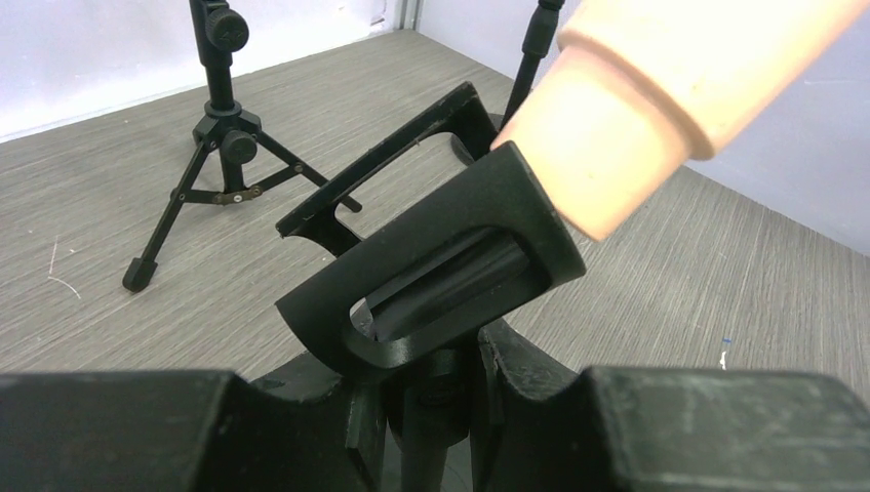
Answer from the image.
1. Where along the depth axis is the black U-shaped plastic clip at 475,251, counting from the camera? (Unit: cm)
7.5 centimetres
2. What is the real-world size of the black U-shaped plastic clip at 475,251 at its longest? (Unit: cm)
4.4 centimetres
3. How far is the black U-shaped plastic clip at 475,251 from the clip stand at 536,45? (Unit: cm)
37.6 centimetres
